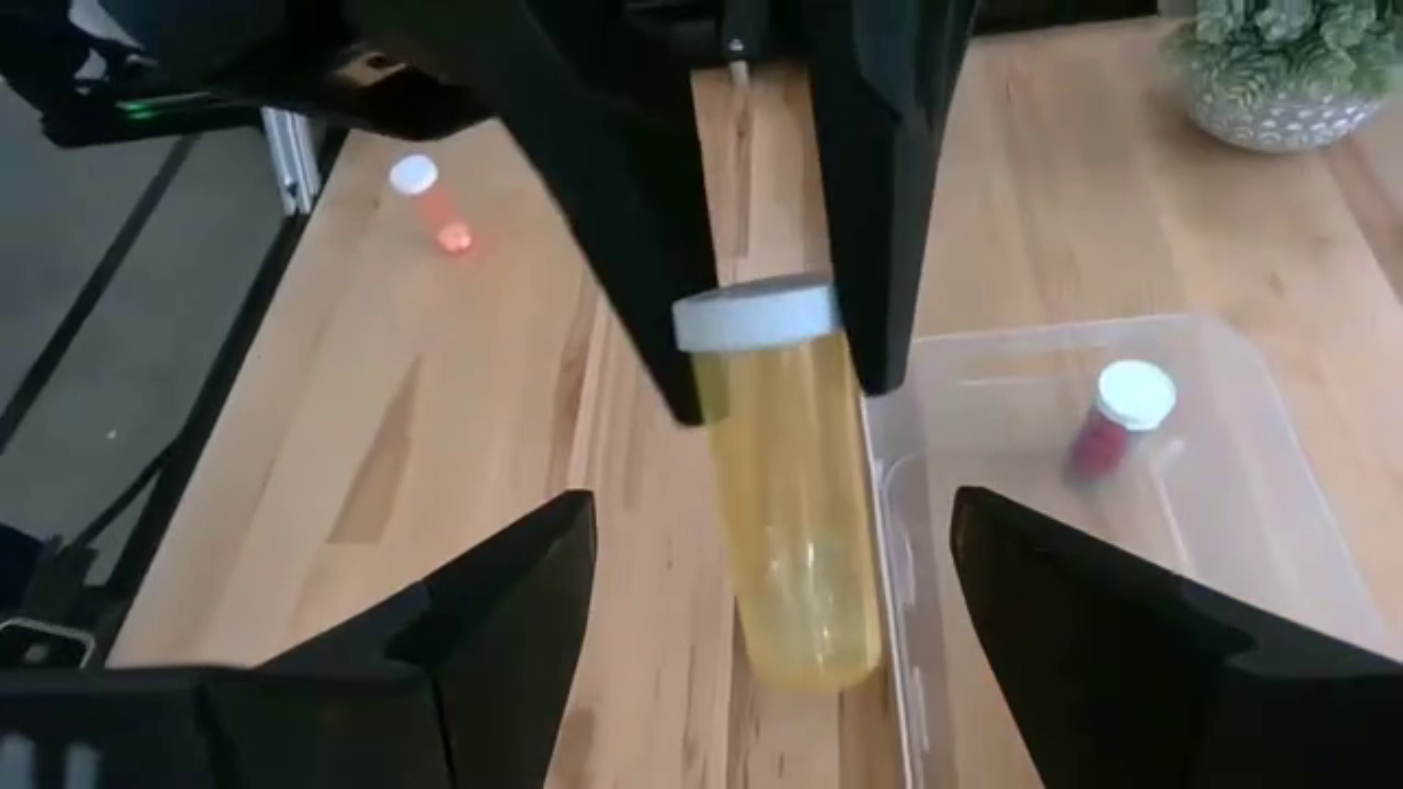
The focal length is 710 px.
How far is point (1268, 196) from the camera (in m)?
0.371
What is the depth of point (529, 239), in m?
0.445
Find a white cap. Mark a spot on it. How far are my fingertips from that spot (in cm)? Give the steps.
Where the fingertips would meet: pixel (785, 514), depth ≈ 10.9 cm
White cap: pixel (761, 314), depth ≈ 10.0 cm
Ahead = object depth − fingertip depth = 10.0 − 10.9 = -0.9 cm
Right of the fingertips ≈ -0.4 cm
Down from the fingertips ≈ -3.0 cm
Total distance = √(ahead² + right² + down²) = √((-0.9)² + (-0.4)² + (-3.0)²) = 3.2 cm
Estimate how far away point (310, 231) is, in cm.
48.6
